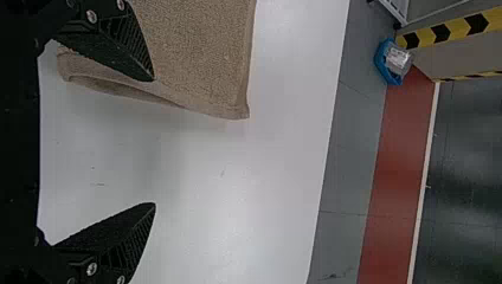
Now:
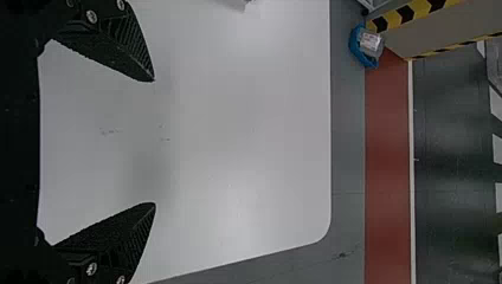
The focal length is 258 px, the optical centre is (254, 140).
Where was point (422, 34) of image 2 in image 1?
[455, 57]
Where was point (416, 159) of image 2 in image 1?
[427, 186]
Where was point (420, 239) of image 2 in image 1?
[419, 270]
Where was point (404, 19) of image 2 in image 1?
[438, 38]
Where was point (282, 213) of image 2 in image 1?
[244, 275]
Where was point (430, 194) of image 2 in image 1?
[437, 224]
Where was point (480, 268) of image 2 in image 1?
out of view
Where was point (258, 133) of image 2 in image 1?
[227, 179]
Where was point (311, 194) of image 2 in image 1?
[286, 252]
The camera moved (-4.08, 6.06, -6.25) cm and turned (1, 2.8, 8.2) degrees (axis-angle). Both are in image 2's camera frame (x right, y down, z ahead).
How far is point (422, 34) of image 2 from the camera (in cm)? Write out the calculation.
Match in image 1: (455, 57)
Lens distortion: small
With the camera's turn undone = (455, 57) rotated by (-1, -2.8, -8.2) degrees = (422, 39)
Parallax in y = 39 − 34 = 5 px, too small to triangulate
Depth by eye ≈ 209.9 cm
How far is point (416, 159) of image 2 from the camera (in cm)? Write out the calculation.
Match in image 1: (427, 186)
Lens distortion: small
With the camera's turn undone = (427, 186) rotated by (-1, -2.8, -8.2) degrees = (415, 166)
Parallax in y = 166 − 159 = 7 px, too small to triangulate
Depth by eye ≈ 257.8 cm
